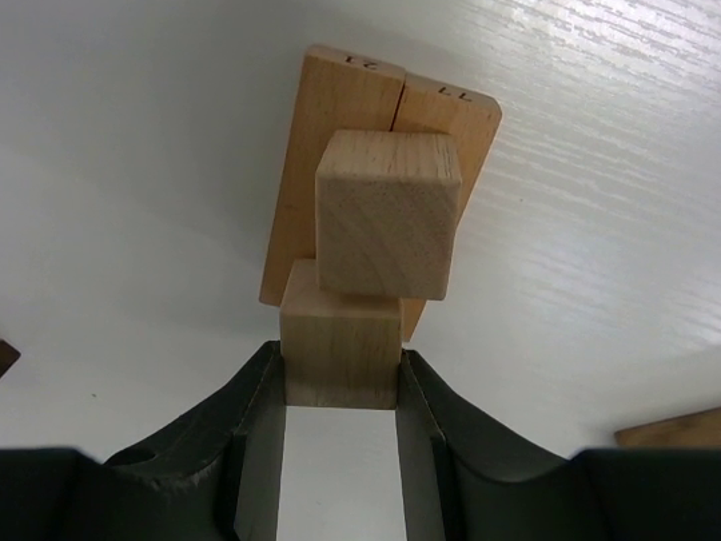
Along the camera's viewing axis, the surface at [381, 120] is 129mm out.
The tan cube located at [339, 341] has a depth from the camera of 125mm.
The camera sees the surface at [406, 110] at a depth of 127mm.
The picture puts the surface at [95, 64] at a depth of 140mm.
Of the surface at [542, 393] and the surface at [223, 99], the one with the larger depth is the surface at [542, 393].
